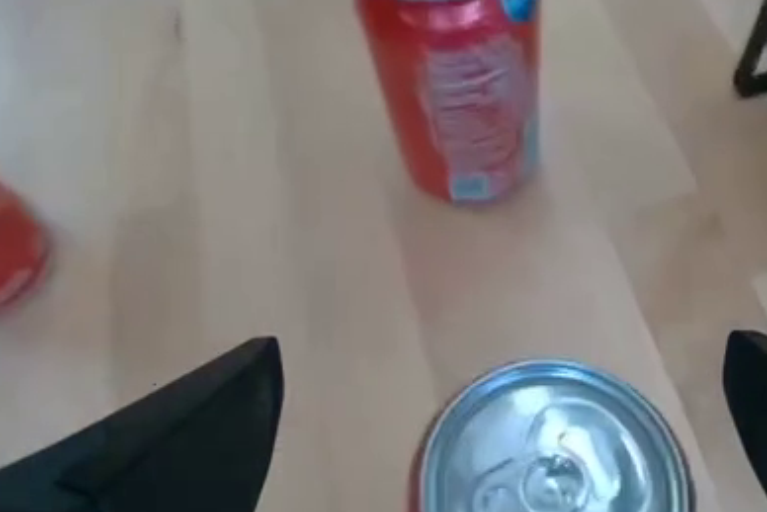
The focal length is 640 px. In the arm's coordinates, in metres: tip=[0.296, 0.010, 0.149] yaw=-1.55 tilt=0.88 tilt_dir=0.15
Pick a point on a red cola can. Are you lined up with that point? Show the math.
Red cola can: pixel (550, 485)
Where the gripper would land, going straight down: (512, 424)
Gap right in the image ≈ 0.008 m
Gap up in the image ≈ -0.013 m
Image right, in the arm's axes = (cos(yaw), sin(yaw)) = (cos(-1.55), sin(-1.55)) = (0.021, -1.000)
Image up, in the arm's axes = (-sin(yaw), cos(yaw)) = (1.000, 0.021)
Move = gap right * image right + gap up * image up = 0.008 * (0.021, -1.000) + (-0.013) * (1.000, 0.021) = (-0.013, -0.008) m
Goal = tip + move = (0.296, 0.010) + (-0.013, -0.008) = (0.283, 0.002) m
Distance to move = sqrt((-0.013)^2 + (-0.008)^2) = 0.015 m
Lined up (within 0.02 m)? 0.015 < 0.02, so yes
